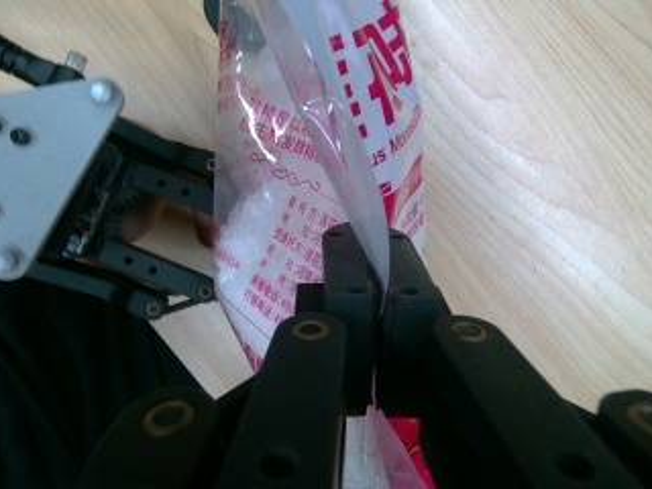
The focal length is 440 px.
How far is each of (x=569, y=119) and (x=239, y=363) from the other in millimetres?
261

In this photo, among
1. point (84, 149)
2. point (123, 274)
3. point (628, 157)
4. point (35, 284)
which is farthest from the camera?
point (35, 284)

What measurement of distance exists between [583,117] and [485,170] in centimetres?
6.9

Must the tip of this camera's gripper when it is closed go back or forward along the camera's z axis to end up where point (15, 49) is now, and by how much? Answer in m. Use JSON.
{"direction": "forward", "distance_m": 0.018}

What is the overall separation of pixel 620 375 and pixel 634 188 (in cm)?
12.0

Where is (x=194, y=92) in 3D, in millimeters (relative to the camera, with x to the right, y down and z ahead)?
(-84, -97, 281)

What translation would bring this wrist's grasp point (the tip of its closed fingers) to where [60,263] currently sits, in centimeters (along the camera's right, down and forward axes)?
(-11.2, 0.1, 5.8)

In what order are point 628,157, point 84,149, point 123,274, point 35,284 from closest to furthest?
point 84,149, point 123,274, point 628,157, point 35,284

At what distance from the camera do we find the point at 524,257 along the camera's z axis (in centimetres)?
28.0

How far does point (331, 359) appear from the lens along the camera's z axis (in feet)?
0.218

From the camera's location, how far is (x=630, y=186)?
277 mm

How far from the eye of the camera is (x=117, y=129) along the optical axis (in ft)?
0.564

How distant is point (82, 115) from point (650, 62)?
12.56 inches

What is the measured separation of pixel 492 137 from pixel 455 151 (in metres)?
0.025

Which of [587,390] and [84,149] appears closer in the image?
[84,149]

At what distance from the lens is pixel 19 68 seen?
0.132m

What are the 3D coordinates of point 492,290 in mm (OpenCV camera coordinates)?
(105, 29, 281)

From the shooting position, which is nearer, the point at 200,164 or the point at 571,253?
the point at 200,164

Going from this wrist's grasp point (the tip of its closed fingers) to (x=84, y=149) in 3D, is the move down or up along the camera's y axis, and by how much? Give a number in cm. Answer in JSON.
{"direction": "up", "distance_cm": 3.2}

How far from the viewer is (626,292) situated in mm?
280

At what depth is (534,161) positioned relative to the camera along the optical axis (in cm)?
27.8

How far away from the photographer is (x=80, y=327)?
315 millimetres

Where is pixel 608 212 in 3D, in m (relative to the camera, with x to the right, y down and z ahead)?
(0.178, -0.020, 0.278)

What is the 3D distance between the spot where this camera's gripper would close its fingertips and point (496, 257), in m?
0.195

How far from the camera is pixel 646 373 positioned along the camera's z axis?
281 mm
